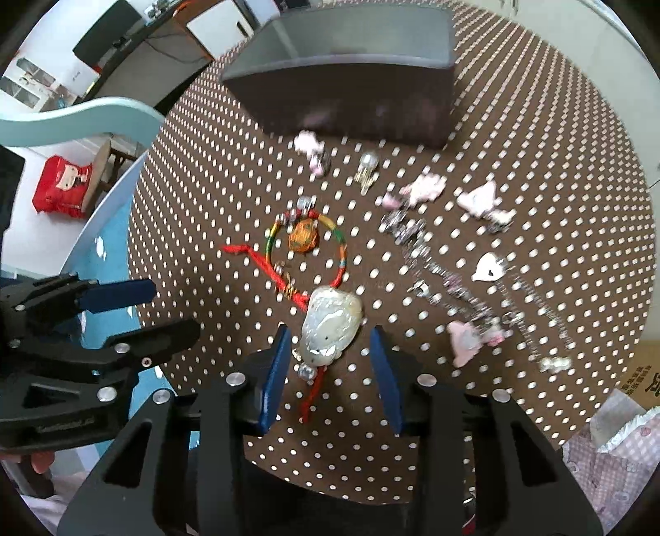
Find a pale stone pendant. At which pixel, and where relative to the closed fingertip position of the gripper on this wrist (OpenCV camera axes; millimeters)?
(330, 326), offset (-1, -8, -4)

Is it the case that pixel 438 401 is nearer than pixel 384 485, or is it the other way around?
pixel 438 401

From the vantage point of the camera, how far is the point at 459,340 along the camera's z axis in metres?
0.113

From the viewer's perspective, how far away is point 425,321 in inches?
4.70

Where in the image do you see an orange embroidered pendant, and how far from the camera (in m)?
(304, 239), 0.142 m

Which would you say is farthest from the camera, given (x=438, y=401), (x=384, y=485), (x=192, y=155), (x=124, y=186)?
(x=124, y=186)

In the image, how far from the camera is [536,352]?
9.8cm

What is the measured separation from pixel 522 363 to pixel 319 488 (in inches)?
5.53

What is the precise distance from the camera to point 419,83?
0.088 m

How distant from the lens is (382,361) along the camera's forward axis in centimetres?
9.5

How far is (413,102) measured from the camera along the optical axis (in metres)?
0.102

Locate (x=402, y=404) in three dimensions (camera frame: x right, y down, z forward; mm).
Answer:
(21, 40, 66)

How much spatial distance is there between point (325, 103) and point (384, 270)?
0.328 ft

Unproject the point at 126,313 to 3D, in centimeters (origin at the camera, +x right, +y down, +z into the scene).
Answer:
(-60.8, 13.0, 57.2)

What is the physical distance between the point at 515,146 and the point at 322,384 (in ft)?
0.615

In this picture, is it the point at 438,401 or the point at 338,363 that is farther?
the point at 338,363

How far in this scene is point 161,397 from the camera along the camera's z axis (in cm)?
5.9

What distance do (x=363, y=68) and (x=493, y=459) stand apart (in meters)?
0.151

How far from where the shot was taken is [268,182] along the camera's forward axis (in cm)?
16.1
